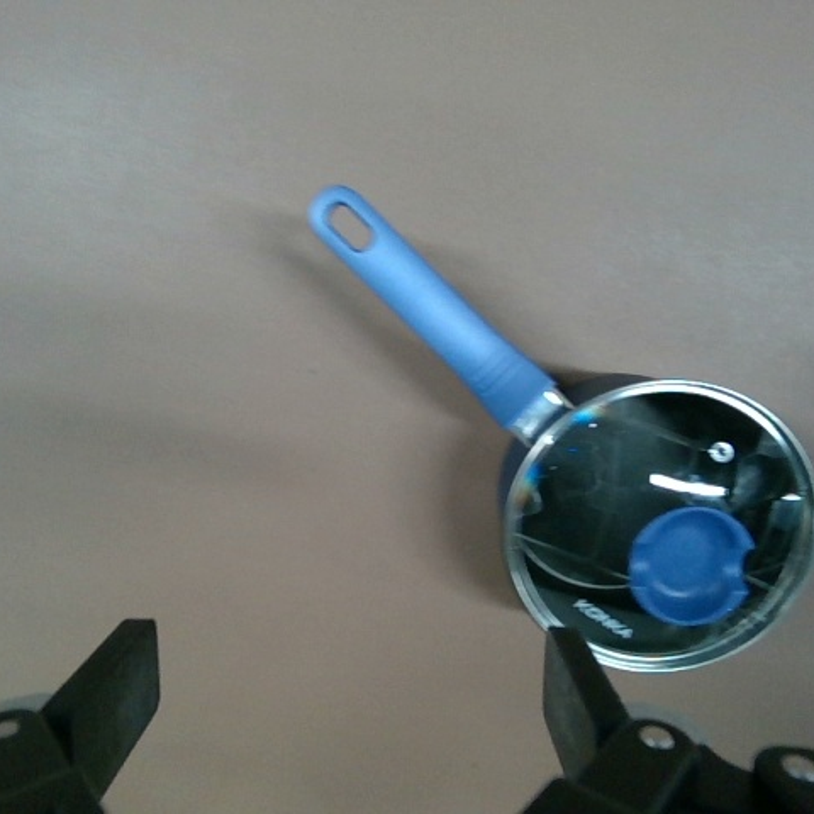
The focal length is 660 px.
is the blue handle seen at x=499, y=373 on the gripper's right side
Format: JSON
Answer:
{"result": true}
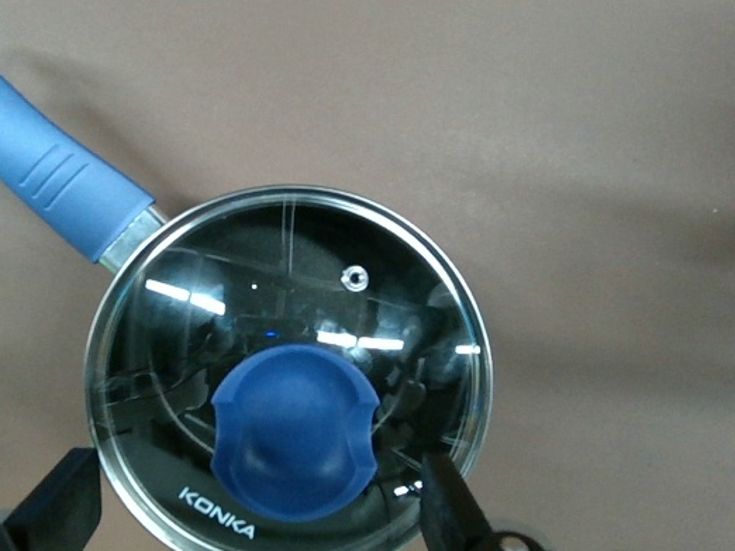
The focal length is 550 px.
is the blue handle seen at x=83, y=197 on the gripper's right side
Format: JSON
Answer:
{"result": false}
